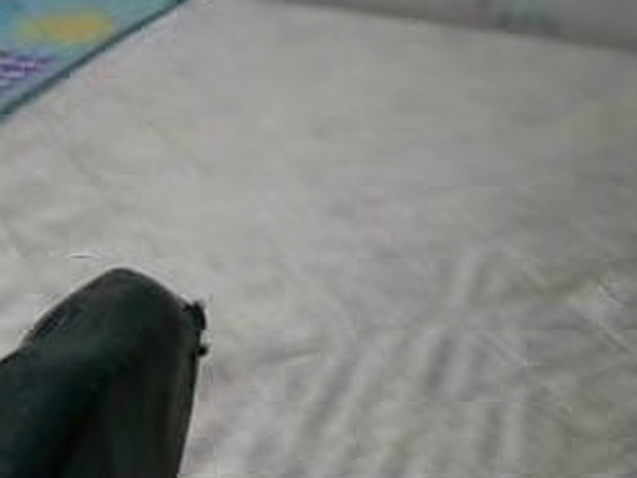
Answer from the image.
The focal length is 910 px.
1. Less than 60 centimetres between the lens and the spot at (238, 256)?
no
2. What's the depth to the spot at (1, 218)? A rough figure will do. Reply in plain English.
I'd estimate 84 centimetres.
3. What is the true 3D distance from the spot at (171, 70) to the spot at (238, 256)? A rough figure will do. Reply in plain English.
Best guess: 43 centimetres.
4. which is nearer, the spot at (351, 171) or the spot at (223, 429)
Reply in plain English.
The spot at (223, 429) is closest.
5. For this image, determine the depth of the spot at (180, 369). A rough figure will do. Reply in plain English.
That's 10 centimetres.
6. does the spot at (171, 70) sit further than 50 centimetres away from the lens
yes
7. Now find how far the spot at (223, 429) is from the spot at (250, 133). A rough figure will do. Reply in plain English.
It comes to 46 centimetres.
8. how far apart the spot at (1, 218) and the spot at (351, 171)
A rough figure will do. Reply in plain English.
roughly 32 centimetres
